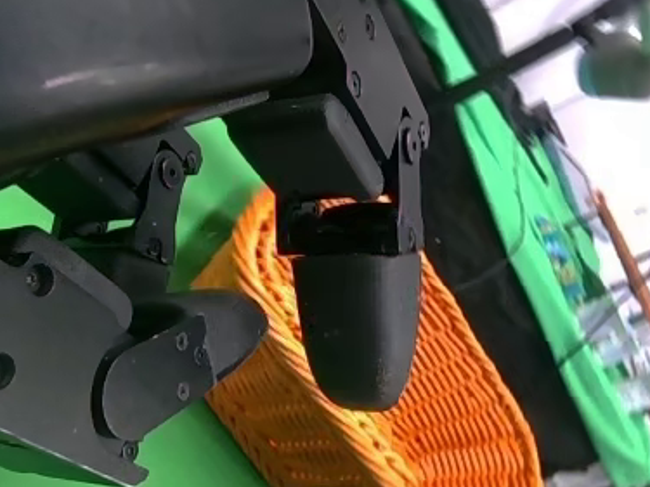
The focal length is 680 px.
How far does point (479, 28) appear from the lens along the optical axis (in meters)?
1.174

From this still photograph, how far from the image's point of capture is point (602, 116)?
1856mm

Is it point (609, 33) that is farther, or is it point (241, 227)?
point (609, 33)

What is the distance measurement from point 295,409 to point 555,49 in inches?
23.61

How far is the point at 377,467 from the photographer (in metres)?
0.284

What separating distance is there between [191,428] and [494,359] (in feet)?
2.290

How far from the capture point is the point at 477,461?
0.472 metres

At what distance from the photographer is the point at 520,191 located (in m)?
0.978

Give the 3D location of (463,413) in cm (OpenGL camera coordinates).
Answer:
(9.9, -12.1, -48.4)

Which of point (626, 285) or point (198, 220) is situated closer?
point (198, 220)

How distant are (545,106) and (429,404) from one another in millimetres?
1434

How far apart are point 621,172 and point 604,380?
3.656 feet

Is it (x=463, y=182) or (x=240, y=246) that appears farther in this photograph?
(x=463, y=182)

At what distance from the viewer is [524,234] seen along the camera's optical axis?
888mm

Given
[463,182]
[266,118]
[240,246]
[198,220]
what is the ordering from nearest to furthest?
1. [266,118]
2. [240,246]
3. [198,220]
4. [463,182]

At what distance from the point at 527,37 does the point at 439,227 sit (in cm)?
105.0

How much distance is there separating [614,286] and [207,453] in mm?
915

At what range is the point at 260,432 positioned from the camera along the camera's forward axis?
1.087ft

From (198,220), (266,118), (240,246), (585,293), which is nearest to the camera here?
(266,118)

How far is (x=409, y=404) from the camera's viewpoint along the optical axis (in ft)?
1.583

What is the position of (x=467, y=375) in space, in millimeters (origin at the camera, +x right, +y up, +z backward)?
(101, -94, -483)

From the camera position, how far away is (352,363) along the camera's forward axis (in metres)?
0.153

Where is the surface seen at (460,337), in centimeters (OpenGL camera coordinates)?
(9.4, -6.5, -47.4)
